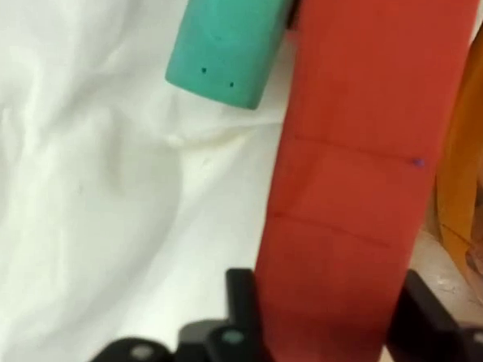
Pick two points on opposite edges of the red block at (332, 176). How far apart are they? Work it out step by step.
Real span ~ 3.7 cm
Edge pixels: (276, 163), (428, 200)
Span in the image = sqrt((428 - 276)**2 + (200 - 163)**2) = 156 px
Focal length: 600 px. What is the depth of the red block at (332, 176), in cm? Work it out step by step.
Distance from the camera = focal length * real span / span in the image = 600 * 3.7 / 156 = 14.2 cm
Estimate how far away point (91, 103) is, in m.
0.29
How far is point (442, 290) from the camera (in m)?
0.39
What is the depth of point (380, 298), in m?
0.15
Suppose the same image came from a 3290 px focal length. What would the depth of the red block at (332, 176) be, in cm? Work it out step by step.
Distance from the camera = focal length * real span / span in the image = 3290 * 3.7 / 156 = 78.0 cm
